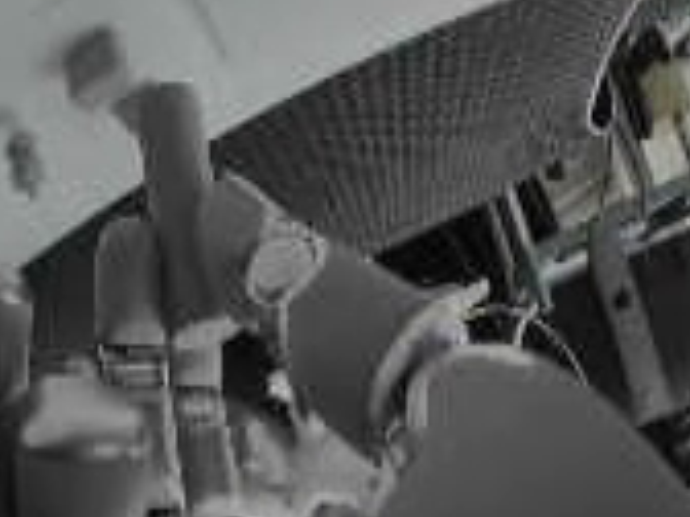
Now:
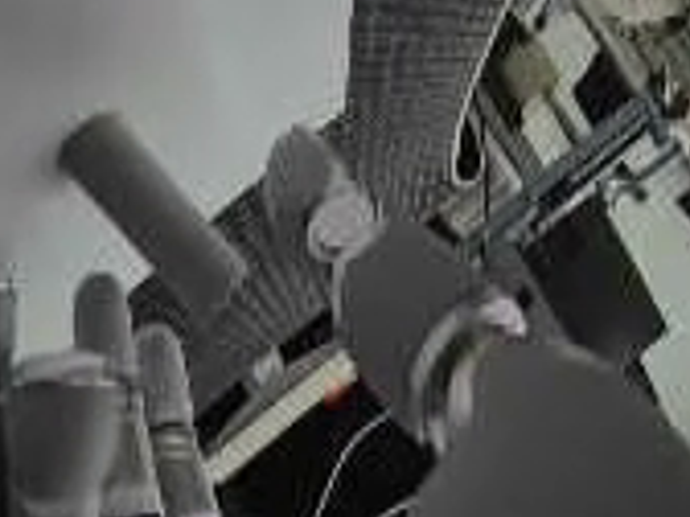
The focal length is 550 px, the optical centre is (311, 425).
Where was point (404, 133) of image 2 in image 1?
[558, 52]
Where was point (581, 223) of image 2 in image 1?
[688, 247]
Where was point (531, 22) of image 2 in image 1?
[673, 43]
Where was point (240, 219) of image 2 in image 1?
[429, 58]
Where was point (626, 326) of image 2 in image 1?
out of view
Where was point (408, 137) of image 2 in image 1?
[560, 58]
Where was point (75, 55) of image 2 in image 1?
out of view
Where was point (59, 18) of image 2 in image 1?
out of view
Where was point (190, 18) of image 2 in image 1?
out of view
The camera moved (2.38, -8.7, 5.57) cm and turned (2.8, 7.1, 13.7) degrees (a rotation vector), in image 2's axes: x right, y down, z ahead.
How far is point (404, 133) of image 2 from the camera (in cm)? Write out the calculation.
Same point in image 1: (558, 52)
Lens distortion: too large to triangulate
Depth by eye ≈ 30.5 cm
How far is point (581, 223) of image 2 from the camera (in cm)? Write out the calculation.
Same point in image 1: (688, 247)
Lens distortion: too large to triangulate
Depth by eye ≈ 110.3 cm
